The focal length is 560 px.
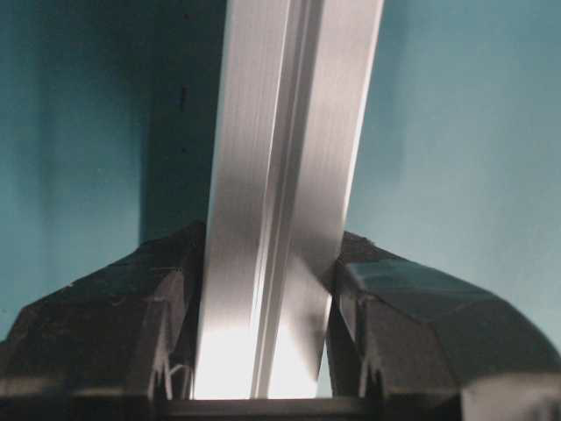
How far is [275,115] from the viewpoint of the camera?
115 mm

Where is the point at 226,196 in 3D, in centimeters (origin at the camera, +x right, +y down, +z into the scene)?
(-0.9, -0.2, 11.7)

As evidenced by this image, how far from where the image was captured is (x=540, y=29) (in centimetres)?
14.4

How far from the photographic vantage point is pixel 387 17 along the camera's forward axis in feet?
0.463

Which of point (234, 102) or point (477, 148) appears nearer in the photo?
point (234, 102)

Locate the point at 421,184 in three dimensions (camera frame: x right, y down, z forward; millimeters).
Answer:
(42, -6, 155)

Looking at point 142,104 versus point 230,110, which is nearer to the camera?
point 230,110

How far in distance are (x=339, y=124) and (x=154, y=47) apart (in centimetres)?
5.7

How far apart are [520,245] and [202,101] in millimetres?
100

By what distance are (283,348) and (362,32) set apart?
70mm

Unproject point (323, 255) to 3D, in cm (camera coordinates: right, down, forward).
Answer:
(1.2, 1.1, 12.1)

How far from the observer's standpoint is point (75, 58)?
5.62 inches

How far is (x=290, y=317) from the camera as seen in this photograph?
0.407 feet

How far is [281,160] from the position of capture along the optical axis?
11.9cm

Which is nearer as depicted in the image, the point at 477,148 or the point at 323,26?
the point at 323,26

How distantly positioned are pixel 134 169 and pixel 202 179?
0.018m

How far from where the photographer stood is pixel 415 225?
159 mm

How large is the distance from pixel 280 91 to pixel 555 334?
0.120m

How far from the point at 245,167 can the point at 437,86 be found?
0.063 m

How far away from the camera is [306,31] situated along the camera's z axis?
0.366ft

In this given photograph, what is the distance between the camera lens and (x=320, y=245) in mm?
121
